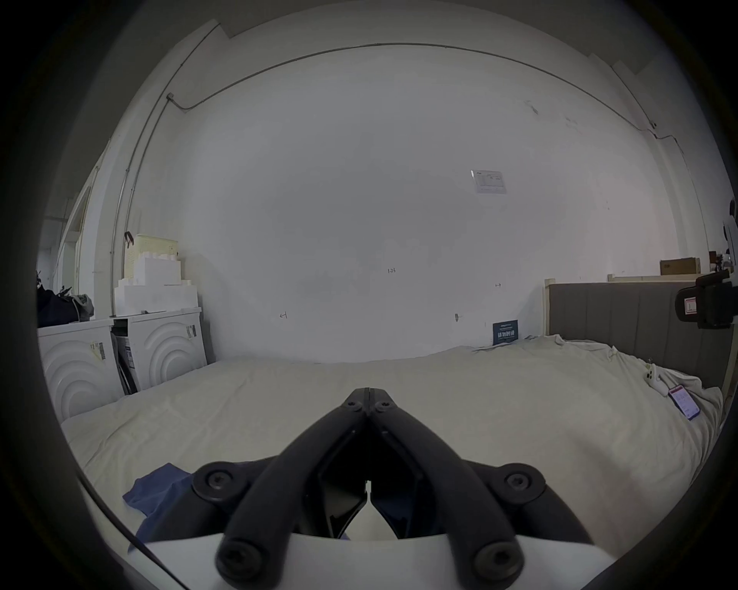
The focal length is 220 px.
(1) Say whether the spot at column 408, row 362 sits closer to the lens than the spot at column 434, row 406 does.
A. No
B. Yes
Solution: A. No
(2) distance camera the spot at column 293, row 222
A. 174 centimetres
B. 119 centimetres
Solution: B. 119 centimetres
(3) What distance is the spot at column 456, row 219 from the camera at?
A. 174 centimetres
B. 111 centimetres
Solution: B. 111 centimetres
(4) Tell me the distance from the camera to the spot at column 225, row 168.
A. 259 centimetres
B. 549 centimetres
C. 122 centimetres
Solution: C. 122 centimetres
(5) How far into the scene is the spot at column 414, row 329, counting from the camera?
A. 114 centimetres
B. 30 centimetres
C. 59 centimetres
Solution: A. 114 centimetres
